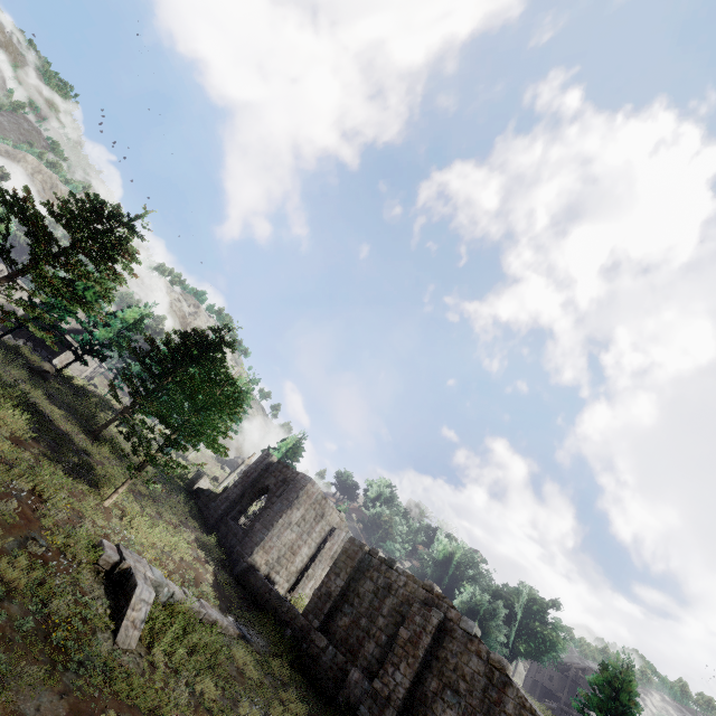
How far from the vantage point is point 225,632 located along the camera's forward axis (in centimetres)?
1397

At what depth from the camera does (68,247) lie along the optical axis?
17.1m

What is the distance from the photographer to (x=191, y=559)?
17156 mm

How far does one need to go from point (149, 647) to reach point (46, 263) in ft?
52.3

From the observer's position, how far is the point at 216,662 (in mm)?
11375

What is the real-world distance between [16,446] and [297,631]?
14498 millimetres

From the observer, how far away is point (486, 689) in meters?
12.8

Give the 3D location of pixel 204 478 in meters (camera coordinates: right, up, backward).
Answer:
(-12.11, -9.47, -28.19)

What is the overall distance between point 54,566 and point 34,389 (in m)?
17.2

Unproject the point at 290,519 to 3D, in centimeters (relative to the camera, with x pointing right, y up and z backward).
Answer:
(-429, -1024, -2269)

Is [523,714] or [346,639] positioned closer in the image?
[523,714]

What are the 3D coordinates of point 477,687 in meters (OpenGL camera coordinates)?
(4.31, -11.93, -12.96)

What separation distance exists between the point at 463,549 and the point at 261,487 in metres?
42.0

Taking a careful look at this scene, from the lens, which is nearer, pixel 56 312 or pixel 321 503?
pixel 321 503

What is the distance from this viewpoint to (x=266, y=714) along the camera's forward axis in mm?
11211

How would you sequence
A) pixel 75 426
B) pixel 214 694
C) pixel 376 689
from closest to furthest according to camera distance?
pixel 214 694 < pixel 376 689 < pixel 75 426

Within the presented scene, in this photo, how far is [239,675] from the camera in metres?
12.0

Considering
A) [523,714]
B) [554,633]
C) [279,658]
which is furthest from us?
[554,633]

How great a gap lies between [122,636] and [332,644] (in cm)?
1021

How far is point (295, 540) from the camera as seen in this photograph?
933 inches

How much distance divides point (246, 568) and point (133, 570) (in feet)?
36.3

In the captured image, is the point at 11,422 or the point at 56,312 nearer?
the point at 11,422

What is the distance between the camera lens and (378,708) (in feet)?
44.1
